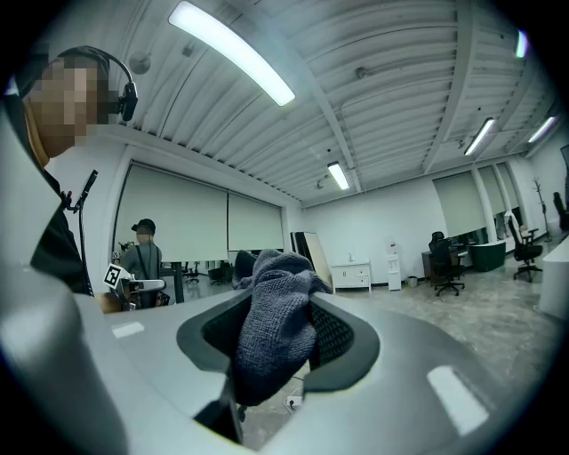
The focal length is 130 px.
- Range to point (248,206) (feet)? Roughly is fine.
- about 10 ft
- Point (270,174) is how far from the camera (feet)? Roughly is fine.
- about 9 ft
- Find a cabinet. Give the pixel, then the depth in feet. If it isn't there, say not visible.
- (351,276), 11 ft
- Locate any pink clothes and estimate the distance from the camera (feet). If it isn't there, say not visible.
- not visible
